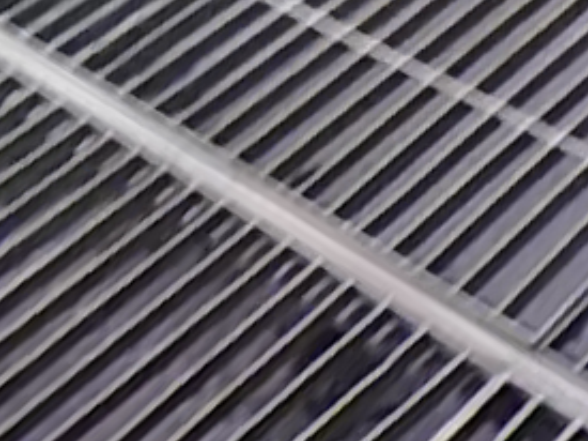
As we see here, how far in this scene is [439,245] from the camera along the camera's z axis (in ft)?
4.022

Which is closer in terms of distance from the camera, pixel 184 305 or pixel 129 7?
pixel 184 305

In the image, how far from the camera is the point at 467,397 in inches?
43.52

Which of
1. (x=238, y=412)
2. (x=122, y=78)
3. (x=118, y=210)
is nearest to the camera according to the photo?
(x=238, y=412)

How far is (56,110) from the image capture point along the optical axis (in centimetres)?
144.2

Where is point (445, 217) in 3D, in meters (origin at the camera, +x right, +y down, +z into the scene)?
(0.145, -0.003, 1.245)

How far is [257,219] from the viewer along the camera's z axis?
4.167ft

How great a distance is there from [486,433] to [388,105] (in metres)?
0.419

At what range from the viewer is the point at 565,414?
41.89 inches

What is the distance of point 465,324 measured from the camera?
1.155 metres

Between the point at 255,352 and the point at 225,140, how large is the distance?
0.273 m

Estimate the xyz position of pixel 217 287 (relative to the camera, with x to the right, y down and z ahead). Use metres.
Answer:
(-0.070, 0.063, 1.236)

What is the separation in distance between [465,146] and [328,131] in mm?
145

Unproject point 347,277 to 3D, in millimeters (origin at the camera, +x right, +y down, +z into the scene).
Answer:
(50, 52, 1210)

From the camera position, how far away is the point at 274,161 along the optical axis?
134.4 centimetres

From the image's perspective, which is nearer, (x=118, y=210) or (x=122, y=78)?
(x=118, y=210)

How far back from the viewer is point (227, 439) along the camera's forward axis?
3.698 feet

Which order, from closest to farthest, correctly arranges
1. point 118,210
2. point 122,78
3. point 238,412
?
point 238,412 → point 118,210 → point 122,78

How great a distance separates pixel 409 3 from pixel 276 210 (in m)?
0.333

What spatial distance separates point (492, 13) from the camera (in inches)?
55.88

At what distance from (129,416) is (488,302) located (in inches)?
12.99

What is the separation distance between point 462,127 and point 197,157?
0.886 ft
